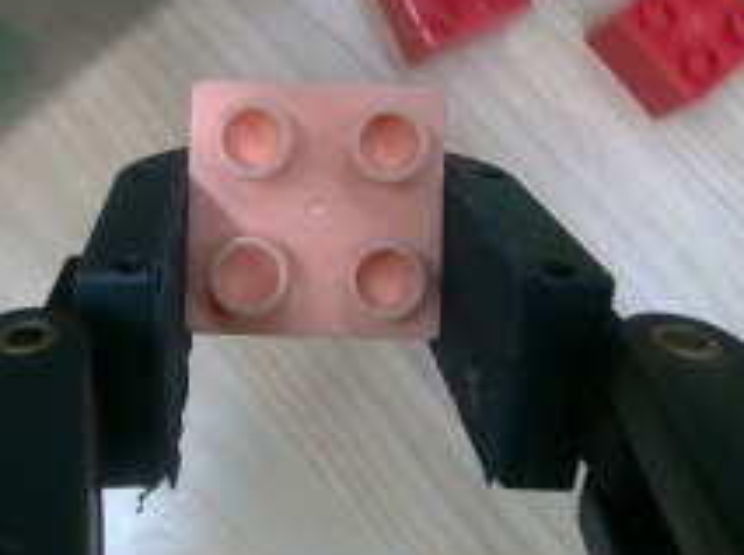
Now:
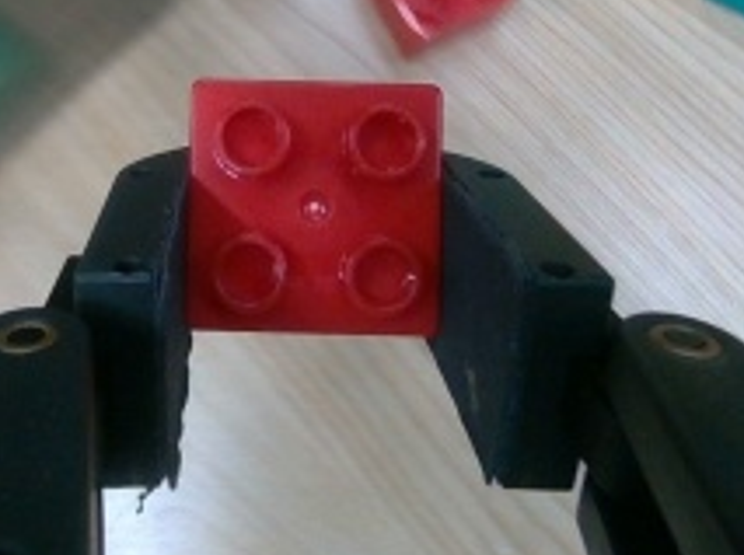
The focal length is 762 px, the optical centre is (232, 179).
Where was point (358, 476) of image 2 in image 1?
[347, 502]
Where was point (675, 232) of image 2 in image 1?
[682, 256]
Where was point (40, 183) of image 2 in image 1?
[20, 184]
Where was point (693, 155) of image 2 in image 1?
[703, 177]
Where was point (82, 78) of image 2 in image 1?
[67, 73]
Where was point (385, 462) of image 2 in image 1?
[377, 488]
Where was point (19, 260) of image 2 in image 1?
out of view
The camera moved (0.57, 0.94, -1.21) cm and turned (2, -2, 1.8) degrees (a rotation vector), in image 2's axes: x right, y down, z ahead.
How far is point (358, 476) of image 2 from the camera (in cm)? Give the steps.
In image 1: (347, 502)
Lens distortion: small
Corrected for the turn = (347, 502) rotated by (-2, 2, -1.8) degrees = (387, 532)
Shift in y = 532 - 476 = 56 px
Pixels from centre = 532 - 179 = 353 px
Depth = (focal length * move down - pixels from centre * move ahead) / shift = (762 * 0.94 - 353 * (-1.21)) / 56 = (716.28 - (-427.13)) / 56 = 1143.41 / 56 = 20.4 cm
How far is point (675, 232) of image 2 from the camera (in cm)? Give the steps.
In image 1: (682, 256)
Lens distortion: small
Corrected for the turn = (682, 256) rotated by (-2, 2, -1.8) degrees = (723, 270)
Shift in x = 723 - 675 = 48 px
Pixels from centre = 723 - 232 = 491 px
Depth = (focal length * move right - pixels from centre * move ahead) / shift = (762 * 0.57 - 491 * (-1.21)) / 48 = (434.34 - (-594.11)) / 48 = 1028.45 / 48 = 21.4 cm
